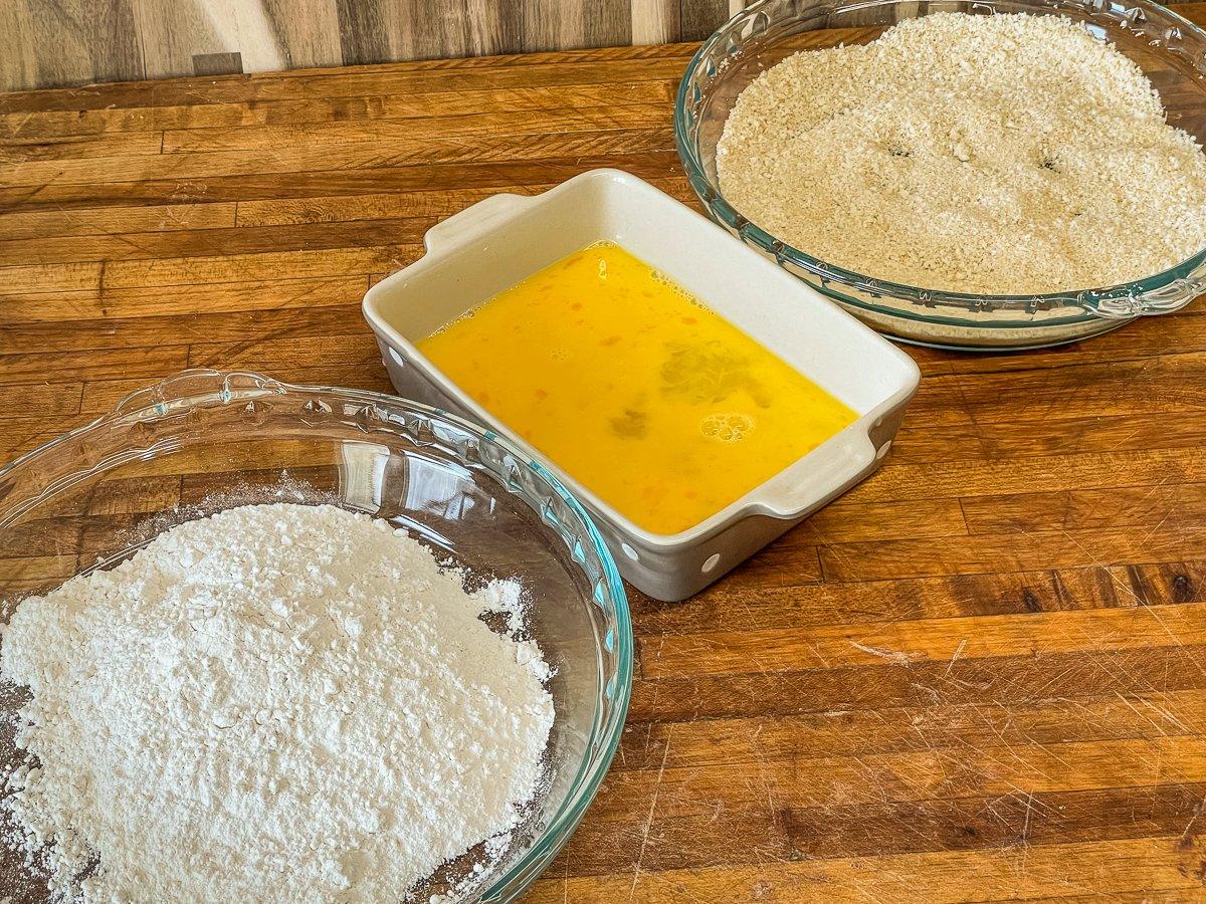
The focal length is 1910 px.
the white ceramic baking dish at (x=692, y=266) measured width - 112 mm
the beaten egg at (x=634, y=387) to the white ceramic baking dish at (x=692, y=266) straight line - 63 mm
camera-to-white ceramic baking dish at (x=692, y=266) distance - 742 mm
